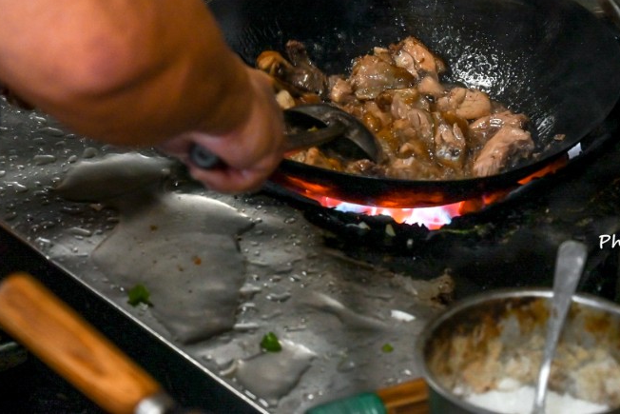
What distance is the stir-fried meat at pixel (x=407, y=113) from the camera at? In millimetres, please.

1632 mm

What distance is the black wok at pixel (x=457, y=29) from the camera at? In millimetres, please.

1757 mm

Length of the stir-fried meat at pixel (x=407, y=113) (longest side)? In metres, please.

0.251 m

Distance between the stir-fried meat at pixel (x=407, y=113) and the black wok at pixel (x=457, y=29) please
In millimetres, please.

154 mm

